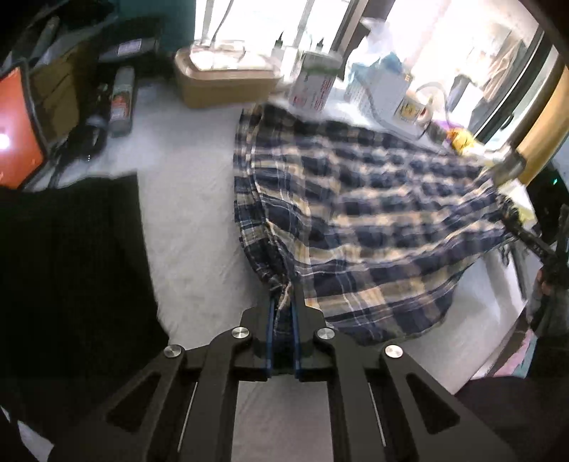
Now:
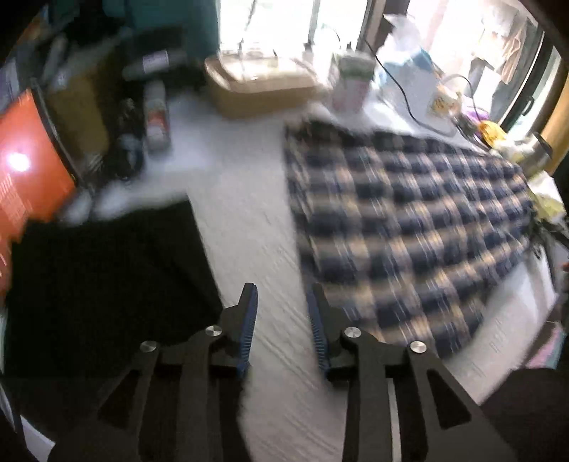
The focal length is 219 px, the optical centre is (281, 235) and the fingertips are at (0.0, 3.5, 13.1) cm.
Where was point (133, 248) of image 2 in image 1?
[71, 217]
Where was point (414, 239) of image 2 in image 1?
[360, 218]
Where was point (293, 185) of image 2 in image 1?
[239, 163]
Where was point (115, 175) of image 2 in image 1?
[77, 150]
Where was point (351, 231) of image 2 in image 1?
[294, 205]
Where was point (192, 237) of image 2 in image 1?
[131, 211]
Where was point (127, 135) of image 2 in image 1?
[95, 115]
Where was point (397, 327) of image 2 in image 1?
[339, 295]
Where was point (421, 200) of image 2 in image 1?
[371, 186]
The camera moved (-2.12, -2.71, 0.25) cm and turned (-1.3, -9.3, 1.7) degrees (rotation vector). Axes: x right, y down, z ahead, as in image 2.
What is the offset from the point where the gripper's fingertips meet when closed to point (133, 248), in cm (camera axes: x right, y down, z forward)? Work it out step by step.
Match in image 1: (71, 217)
Lens distortion: too large to triangulate
Depth by eye ~ 15.4 cm
Right of the camera ~ -12.6 cm
Down from the camera ~ 1.1 cm
Offset = (right, down, depth) - fingertips = (-12.6, 1.1, 15.4) - (0.0, 3.5, 13.1) = (-12.6, -2.4, 2.3) cm
Would closing now pinch that exact spot? no
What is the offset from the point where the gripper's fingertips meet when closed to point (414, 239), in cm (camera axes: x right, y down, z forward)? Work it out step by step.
Match in image 1: (360, 218)
Lens distortion: large, but it has little effect on this depth
With the camera's turn undone = (360, 218) rotated by (1.3, 9.3, -1.7) degrees = (403, 208)
Parallax in y = 208 - 239 = -31 px
Pixels from centre = 208 - 235 = -27 px
Depth = (focal length * move down - pixels from centre * move ahead) / parallax = (219 * (-2.71) - (-27) * 0.25) / (-31) = (-593.49 - (-6.75)) / (-31) = -586.74 / (-31) = 18.9 cm
Right of the camera ~ 13.2 cm
Down from the camera ~ 0.4 cm
Offset = (right, down, depth) - fingertips = (13.2, 0.4, 18.9) - (0.0, 3.5, 13.1) = (13.2, -3.1, 5.8) cm
Would closing now pinch that exact spot? no
